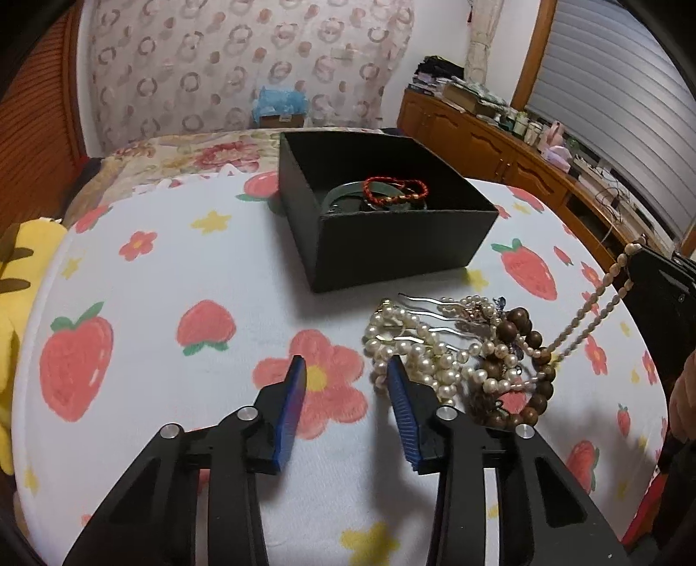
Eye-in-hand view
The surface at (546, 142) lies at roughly one thousand thirteen millimetres from the camera.
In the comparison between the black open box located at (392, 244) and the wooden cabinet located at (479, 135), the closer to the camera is the black open box.
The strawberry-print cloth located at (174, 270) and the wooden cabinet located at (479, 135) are one thousand six hundred ninety millimetres apart.
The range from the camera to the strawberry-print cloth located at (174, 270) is one hundred fifty-three millimetres.
